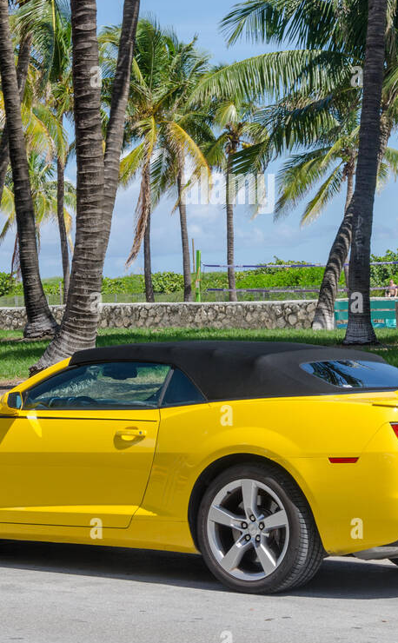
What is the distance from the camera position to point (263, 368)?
763 cm

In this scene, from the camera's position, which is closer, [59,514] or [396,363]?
[59,514]

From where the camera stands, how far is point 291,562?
7.21 metres

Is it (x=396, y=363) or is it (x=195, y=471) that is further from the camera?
(x=396, y=363)

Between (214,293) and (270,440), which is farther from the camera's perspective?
(214,293)

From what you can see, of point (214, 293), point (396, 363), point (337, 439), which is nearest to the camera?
point (337, 439)

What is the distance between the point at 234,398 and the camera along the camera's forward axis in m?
7.58

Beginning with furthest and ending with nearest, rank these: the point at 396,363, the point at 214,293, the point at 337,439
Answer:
the point at 214,293 → the point at 396,363 → the point at 337,439

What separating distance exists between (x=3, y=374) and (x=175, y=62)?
2750 centimetres

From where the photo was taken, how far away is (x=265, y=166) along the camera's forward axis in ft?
94.0

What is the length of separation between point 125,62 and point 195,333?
580 centimetres

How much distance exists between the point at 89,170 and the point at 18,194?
671cm

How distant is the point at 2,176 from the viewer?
28.9 m

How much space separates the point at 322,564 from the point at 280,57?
65.6ft

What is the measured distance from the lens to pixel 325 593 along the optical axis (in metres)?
7.61

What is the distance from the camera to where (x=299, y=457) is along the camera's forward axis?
7.15 meters

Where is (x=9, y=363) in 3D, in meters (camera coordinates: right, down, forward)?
(-2.95, 0.65, 20.06)

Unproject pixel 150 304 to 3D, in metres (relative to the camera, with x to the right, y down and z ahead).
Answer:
(-1.27, -0.45, 33.72)

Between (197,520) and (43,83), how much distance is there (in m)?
22.9

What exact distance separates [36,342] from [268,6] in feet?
29.1

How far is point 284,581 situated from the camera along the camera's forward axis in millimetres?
7293

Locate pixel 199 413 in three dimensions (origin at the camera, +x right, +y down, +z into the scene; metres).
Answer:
(0.00, 0.54, 7.59)

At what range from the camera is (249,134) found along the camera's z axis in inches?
1802
